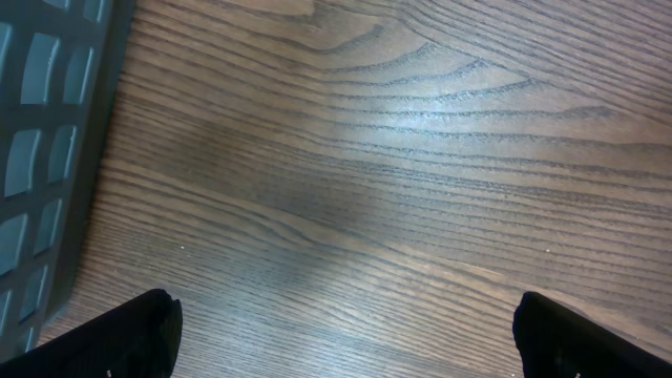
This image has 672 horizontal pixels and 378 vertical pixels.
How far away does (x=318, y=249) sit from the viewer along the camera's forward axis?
8.63 inches

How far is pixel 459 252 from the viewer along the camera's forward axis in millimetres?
221

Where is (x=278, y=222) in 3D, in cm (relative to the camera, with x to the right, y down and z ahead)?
(-3.7, 2.0, 21.5)

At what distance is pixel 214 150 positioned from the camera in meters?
0.205

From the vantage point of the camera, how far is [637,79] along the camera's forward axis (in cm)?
20.0

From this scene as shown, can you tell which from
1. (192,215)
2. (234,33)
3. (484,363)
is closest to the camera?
(234,33)

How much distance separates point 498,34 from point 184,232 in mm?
224

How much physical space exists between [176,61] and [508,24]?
191 mm

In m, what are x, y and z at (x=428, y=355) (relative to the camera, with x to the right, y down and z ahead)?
(0.064, 0.115, 0.236)

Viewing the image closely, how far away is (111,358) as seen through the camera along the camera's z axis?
70 millimetres

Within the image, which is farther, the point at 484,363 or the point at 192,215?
the point at 484,363

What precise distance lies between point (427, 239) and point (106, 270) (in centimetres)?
21.0

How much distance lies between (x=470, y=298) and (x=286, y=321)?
0.411ft

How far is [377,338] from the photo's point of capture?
0.765ft

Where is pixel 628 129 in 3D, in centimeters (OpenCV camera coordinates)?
(17.8, -3.7, 20.6)

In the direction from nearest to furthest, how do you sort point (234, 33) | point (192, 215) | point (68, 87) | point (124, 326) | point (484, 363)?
point (124, 326) → point (68, 87) → point (234, 33) → point (192, 215) → point (484, 363)

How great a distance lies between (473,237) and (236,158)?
15.7 cm

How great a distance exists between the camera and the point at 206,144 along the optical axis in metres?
0.205

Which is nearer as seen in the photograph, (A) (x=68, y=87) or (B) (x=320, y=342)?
(A) (x=68, y=87)

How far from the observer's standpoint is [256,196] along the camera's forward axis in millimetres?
212

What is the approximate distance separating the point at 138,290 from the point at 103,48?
150 millimetres

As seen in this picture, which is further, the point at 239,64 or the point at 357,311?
the point at 357,311

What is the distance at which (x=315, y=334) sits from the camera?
23.2cm
